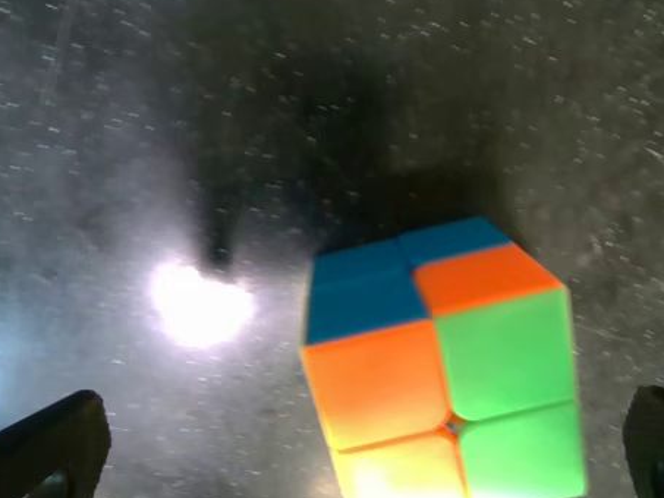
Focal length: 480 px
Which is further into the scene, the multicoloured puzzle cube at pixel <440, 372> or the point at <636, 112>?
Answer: That's the point at <636, 112>.
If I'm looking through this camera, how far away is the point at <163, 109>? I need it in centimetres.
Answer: Maybe 12.5 centimetres.
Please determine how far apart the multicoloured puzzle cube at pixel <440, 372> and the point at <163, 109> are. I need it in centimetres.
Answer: It's about 9.4 centimetres.
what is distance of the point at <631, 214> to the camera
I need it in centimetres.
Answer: Around 13.2 centimetres.
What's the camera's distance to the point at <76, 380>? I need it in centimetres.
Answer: Its depth is about 14.9 centimetres.
